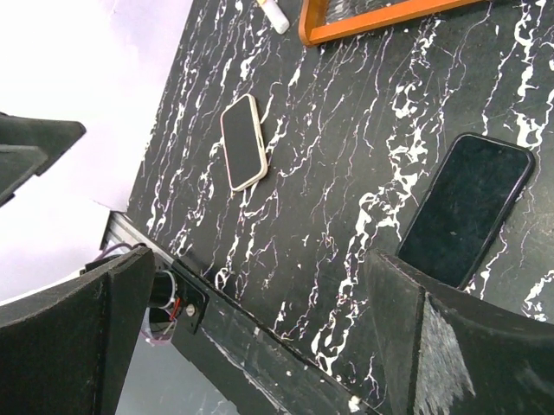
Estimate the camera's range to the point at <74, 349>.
3.5 inches

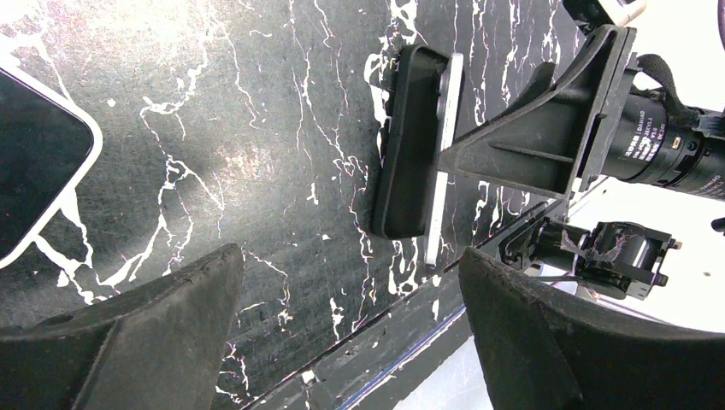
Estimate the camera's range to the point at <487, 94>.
14.3 inches

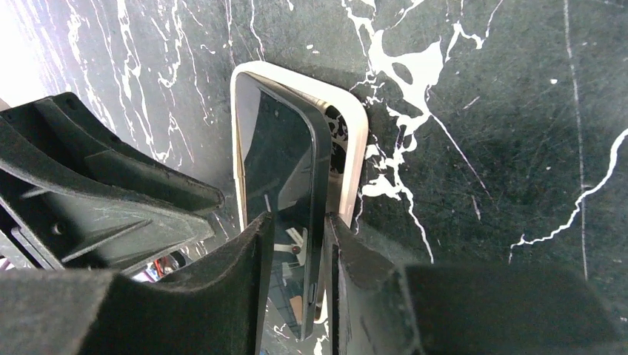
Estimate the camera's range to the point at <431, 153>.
4.6 inches

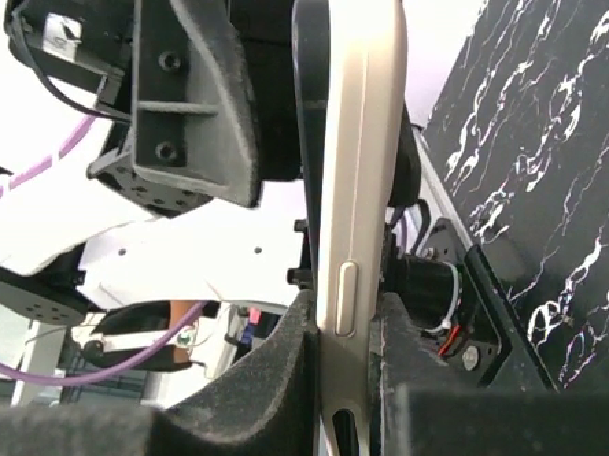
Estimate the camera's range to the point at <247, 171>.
5.9 inches

